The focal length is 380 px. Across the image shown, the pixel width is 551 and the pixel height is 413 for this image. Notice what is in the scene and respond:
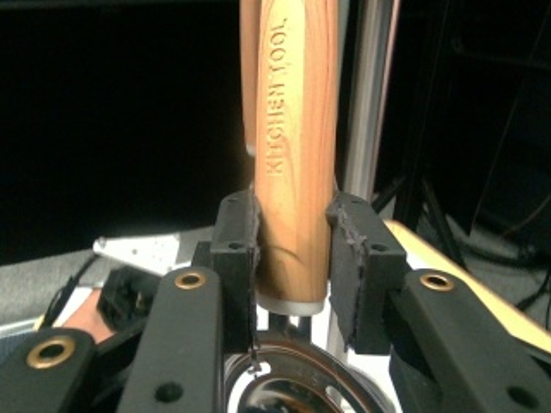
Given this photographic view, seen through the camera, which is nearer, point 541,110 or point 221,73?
point 221,73

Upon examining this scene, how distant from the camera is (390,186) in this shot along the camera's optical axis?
1569 millimetres

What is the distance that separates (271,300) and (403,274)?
47 millimetres

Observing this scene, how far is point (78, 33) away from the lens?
38.79 inches

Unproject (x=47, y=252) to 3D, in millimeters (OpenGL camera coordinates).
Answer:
(-806, -161, -1272)

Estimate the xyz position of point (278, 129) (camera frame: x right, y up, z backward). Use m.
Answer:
(0.001, 0.021, -0.102)

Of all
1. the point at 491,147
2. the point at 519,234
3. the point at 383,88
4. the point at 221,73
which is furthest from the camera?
the point at 519,234

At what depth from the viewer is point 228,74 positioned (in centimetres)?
122.1

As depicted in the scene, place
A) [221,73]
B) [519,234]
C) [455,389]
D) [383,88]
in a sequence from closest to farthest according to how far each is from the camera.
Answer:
[455,389] → [383,88] → [221,73] → [519,234]

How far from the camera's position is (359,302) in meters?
0.08

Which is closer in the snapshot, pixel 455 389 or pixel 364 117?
pixel 455 389

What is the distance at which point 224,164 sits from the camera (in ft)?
4.55

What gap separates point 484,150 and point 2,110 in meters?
1.58

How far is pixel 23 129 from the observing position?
1.05 meters

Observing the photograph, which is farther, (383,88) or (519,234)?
(519,234)

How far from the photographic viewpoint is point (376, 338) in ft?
0.27

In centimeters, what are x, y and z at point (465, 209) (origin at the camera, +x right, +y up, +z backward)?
(76.2, -1.0, -154.5)

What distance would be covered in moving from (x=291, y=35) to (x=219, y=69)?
118.8 cm

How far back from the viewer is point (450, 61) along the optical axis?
4.247 feet

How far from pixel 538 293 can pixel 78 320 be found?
1592mm

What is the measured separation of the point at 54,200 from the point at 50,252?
210 millimetres

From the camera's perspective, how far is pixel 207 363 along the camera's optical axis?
51mm

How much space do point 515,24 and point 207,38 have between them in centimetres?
91.1
